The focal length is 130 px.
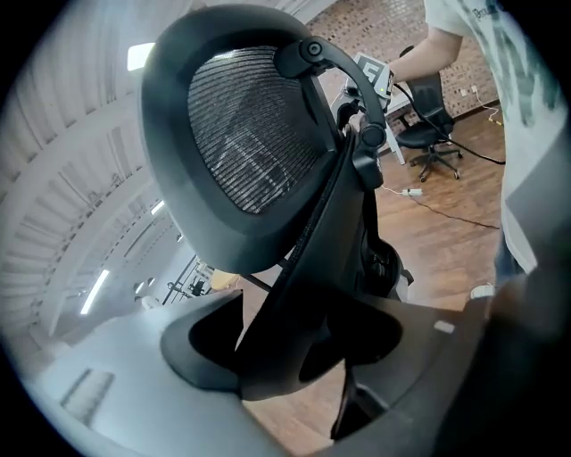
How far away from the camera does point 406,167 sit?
1.385 metres

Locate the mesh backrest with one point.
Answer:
(254, 135)
